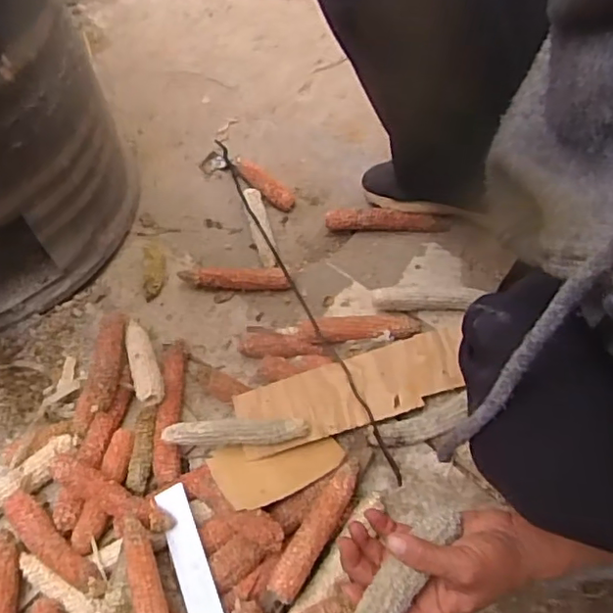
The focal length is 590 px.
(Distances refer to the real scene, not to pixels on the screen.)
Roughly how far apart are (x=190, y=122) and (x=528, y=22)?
1.867 ft

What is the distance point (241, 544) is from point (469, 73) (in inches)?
19.30

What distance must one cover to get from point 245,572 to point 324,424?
160mm

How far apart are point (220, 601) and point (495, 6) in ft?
1.850

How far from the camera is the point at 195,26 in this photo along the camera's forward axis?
1.028m

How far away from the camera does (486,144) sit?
62.5cm

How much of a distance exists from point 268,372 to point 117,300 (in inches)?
9.13

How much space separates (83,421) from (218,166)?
0.413 metres

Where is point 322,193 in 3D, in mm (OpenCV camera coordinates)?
(23, -160, 828)

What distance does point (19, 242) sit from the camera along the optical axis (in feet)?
2.500

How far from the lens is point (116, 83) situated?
977 mm

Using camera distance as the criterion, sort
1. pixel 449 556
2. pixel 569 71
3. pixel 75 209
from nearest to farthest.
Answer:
pixel 569 71
pixel 449 556
pixel 75 209

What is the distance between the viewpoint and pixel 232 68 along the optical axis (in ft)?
3.159

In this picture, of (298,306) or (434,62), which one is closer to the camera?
(434,62)

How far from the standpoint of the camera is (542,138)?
0.356 metres

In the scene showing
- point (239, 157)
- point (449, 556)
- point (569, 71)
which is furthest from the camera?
point (239, 157)

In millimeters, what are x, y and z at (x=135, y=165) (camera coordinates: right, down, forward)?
(-256, -211, 879)

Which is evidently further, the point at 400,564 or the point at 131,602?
the point at 131,602

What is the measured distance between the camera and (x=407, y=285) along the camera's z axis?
2.324ft

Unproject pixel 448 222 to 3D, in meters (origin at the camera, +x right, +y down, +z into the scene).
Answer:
(0.185, -0.108, 0.760)

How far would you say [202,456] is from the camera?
2.086ft

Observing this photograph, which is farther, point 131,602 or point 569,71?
point 131,602

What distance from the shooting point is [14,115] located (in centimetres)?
58.0
